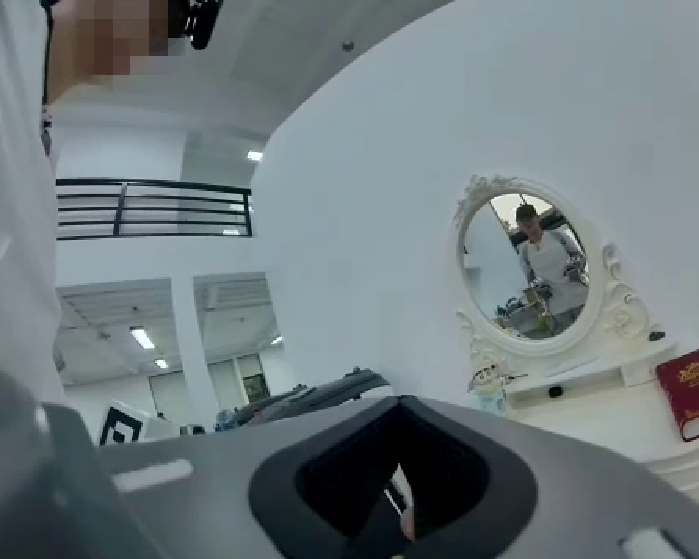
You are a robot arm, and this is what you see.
The range from the camera to the point at (x=608, y=257) is 0.46 m.
The 3D distance between the point at (x=449, y=343) and the point at (x=287, y=80) comes to 5.35 m.
The z-distance from the camera to the point at (x=591, y=396) is 0.44 m.
The vector from the point at (x=591, y=396) to the point at (x=361, y=146) has a length of 1.60 m.
The point at (x=361, y=146) has a depth from the camera of 1.32 m.
The range from the camera to the point at (x=449, y=343) is 0.95 m.
The camera's distance to the point at (x=510, y=241) comes out to 0.75 m.
The estimated depth of the point at (x=287, y=80) from the camera is 3.89 m.
